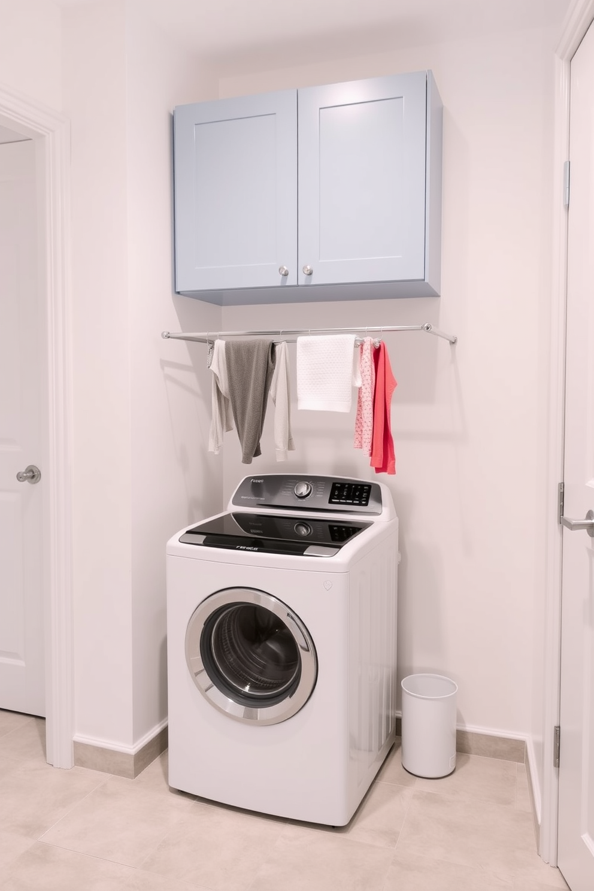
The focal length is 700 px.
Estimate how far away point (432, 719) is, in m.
2.385
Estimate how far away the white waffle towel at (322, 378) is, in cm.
224.0
